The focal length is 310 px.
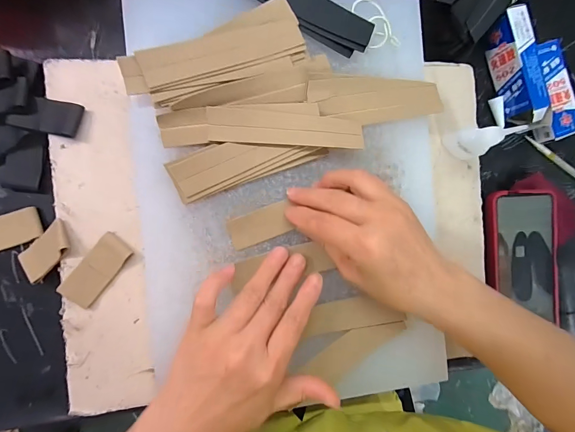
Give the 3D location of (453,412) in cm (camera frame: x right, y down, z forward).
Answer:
(63.7, 74.9, 114.8)

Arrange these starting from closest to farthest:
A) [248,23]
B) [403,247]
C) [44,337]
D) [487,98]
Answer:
1. [403,247]
2. [248,23]
3. [44,337]
4. [487,98]

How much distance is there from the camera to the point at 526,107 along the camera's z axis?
0.314 meters

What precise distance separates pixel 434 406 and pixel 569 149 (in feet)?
3.806

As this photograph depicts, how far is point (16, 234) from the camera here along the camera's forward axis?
270 mm

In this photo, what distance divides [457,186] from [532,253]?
125 mm

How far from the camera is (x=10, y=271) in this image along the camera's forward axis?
0.275 m

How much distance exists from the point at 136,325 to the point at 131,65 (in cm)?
20.9

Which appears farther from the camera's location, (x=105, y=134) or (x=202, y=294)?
(x=105, y=134)

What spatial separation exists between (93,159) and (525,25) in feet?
1.417

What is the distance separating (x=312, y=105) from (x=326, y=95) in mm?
14

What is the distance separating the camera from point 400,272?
0.207 meters

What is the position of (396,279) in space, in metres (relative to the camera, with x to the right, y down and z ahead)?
(0.075, 0.043, 0.206)

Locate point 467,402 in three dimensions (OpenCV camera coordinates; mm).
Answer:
(664, 685, 1105)

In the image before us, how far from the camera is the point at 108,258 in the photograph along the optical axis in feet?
0.843

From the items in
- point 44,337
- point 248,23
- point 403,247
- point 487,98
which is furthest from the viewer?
point 487,98

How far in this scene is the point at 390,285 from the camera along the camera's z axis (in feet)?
0.691

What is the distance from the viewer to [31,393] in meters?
0.276

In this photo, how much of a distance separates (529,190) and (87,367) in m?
0.468

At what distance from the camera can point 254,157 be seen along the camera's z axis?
252mm

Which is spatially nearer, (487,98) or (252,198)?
(252,198)

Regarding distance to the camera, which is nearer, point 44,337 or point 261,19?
point 261,19

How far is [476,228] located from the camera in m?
0.312
